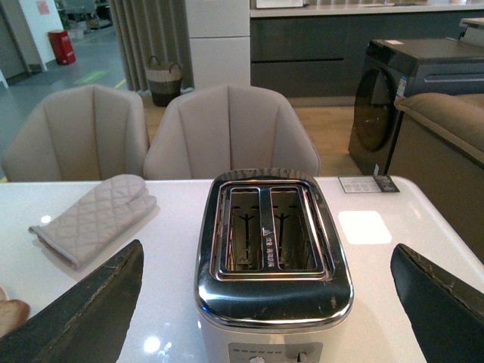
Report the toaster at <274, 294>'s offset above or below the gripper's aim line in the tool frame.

It's 0.15 m down.

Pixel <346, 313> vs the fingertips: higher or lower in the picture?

In the picture, pixel <346, 313> appears lower than the fingertips.

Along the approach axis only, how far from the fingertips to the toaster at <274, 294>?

Looks like 0.11 m.

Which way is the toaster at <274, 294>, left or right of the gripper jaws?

My answer: right.

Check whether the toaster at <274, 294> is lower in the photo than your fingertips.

Yes.

